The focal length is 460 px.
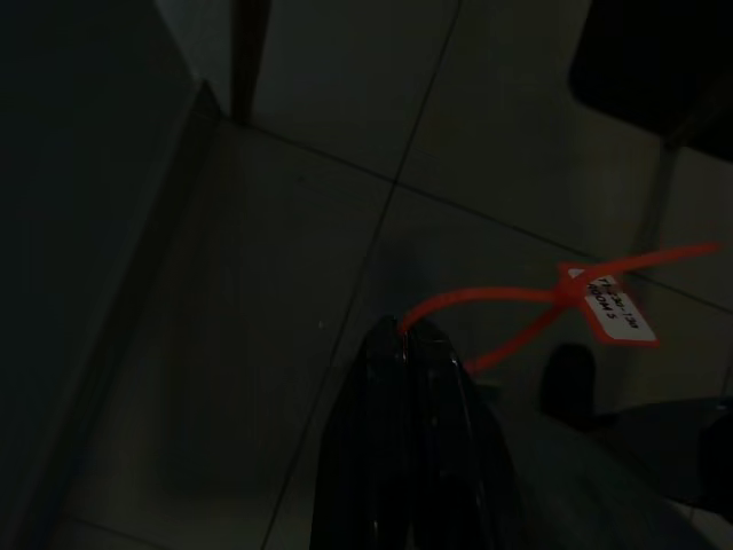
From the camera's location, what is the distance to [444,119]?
0.692m

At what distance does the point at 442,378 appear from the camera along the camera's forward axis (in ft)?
0.257

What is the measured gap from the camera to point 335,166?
66.6cm

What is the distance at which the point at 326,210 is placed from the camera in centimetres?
66.1

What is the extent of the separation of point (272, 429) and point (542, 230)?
1.591 feet

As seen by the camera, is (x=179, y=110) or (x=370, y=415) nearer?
(x=370, y=415)

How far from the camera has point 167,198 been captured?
58.5 cm

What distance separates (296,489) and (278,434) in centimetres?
8.0

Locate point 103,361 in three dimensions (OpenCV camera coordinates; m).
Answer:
(-0.339, 0.106, 0.572)

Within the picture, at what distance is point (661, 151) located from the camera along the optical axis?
724 mm

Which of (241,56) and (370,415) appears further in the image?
(241,56)

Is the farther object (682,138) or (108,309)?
(682,138)

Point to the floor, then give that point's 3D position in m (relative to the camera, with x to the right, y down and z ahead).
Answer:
(320,205), at (-0.076, -0.102, 0.660)

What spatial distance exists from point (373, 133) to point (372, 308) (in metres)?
0.257

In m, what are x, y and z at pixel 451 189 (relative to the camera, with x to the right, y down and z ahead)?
(0.116, -0.129, 0.683)

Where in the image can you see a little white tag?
[616, 312]

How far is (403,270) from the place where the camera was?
665 millimetres

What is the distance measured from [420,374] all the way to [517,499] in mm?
24

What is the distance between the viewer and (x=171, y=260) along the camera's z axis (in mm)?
631
